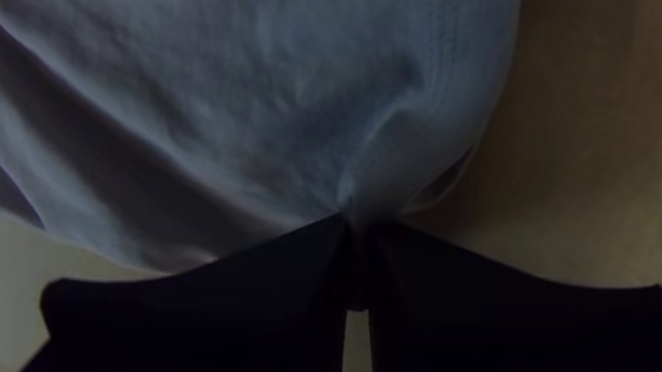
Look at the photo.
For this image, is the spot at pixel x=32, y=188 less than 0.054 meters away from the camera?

no

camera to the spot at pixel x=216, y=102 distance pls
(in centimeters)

10.2 centimeters

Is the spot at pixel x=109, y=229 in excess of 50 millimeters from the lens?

yes

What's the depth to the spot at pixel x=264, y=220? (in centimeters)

11.9 centimeters

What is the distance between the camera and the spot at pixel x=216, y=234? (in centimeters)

12.1 centimeters

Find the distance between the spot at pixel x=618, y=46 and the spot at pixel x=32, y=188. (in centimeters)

17.2 centimeters

